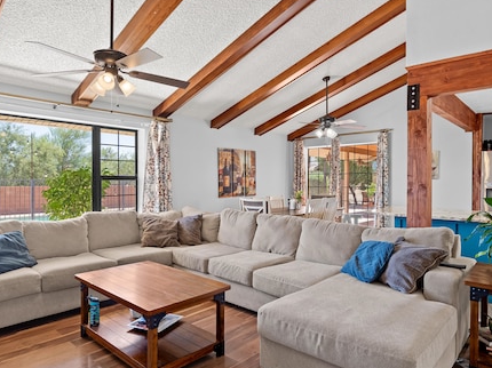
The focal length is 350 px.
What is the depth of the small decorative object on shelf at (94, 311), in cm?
281.8
